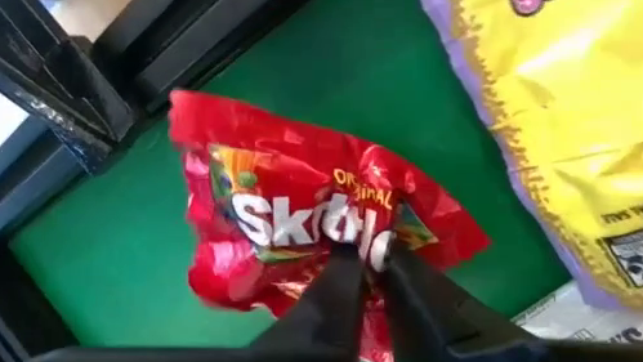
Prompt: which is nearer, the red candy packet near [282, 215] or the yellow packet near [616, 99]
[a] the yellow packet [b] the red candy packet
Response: a

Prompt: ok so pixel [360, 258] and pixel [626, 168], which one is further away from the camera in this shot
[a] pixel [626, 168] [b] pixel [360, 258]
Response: b

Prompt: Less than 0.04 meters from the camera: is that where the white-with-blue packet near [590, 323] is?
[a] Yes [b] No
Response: b

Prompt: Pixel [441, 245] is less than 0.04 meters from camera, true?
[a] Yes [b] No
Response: b

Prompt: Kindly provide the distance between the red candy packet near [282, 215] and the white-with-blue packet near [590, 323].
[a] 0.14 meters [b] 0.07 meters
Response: b

